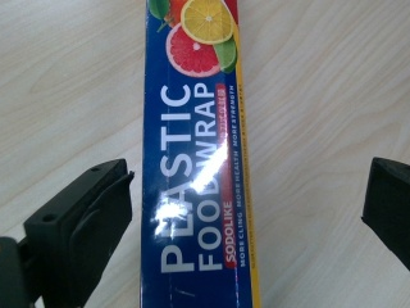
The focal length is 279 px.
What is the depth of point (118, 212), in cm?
8.7
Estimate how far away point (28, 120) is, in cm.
16.6
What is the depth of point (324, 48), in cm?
22.7
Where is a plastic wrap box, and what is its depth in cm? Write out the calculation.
Pixel: (197, 167)
Opposite edges: (142, 154), (246, 154)
Apparent size = 246 - 142 = 104 px
True size ≈ 4.7 cm
Depth = focal length · true size / apparent size = 279 · 4.7 / 104 = 12.6 cm
